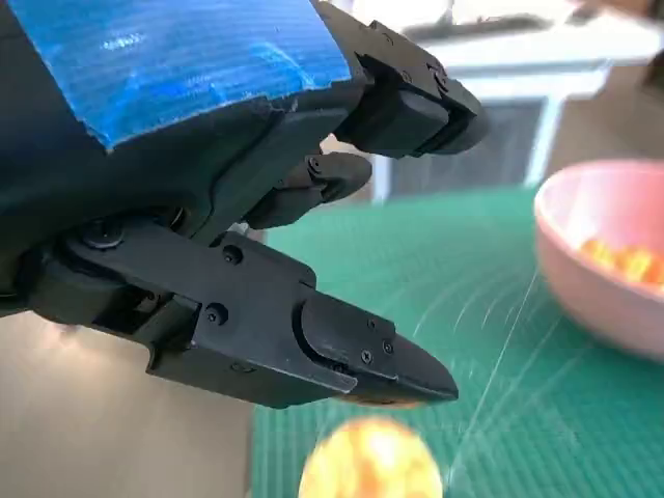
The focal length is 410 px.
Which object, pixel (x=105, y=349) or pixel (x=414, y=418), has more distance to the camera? pixel (x=105, y=349)
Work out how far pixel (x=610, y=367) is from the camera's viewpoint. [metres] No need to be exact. 0.31 metres
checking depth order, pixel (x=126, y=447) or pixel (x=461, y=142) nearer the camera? pixel (x=461, y=142)
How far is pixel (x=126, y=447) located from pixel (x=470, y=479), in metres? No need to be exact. 0.23 metres
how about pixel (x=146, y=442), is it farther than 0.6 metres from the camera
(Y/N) N
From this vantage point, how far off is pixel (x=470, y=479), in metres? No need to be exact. 0.25 metres
